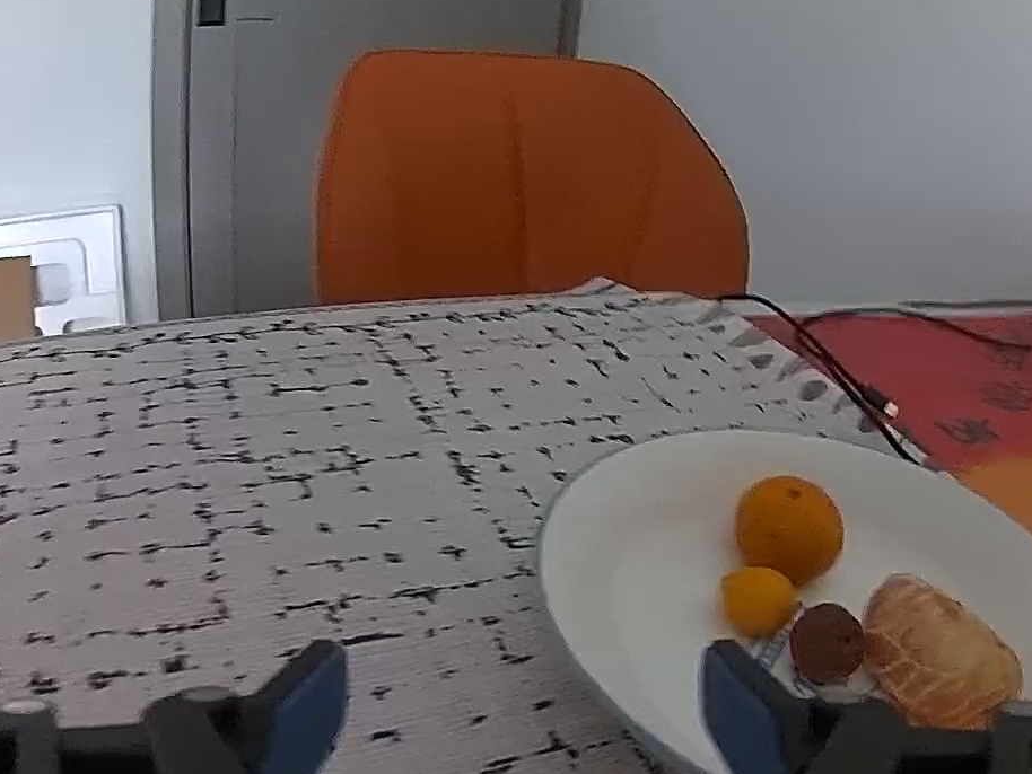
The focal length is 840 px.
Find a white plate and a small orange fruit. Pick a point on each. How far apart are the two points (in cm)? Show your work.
White plate: at (633, 551), depth ≈ 29.3 cm
Small orange fruit: at (790, 525), depth ≈ 29.3 cm
Offset in the image plane ≈ 5.8 cm
Depth offset = 29.3 − 29.3 = 0.0 cm
Distance = √(offset in the image plane² + depth offset²) = √(5.8² + 0.0²) = 5.8 cm
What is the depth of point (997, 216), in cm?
84.7
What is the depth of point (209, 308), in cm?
162.8
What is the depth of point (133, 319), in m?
1.563
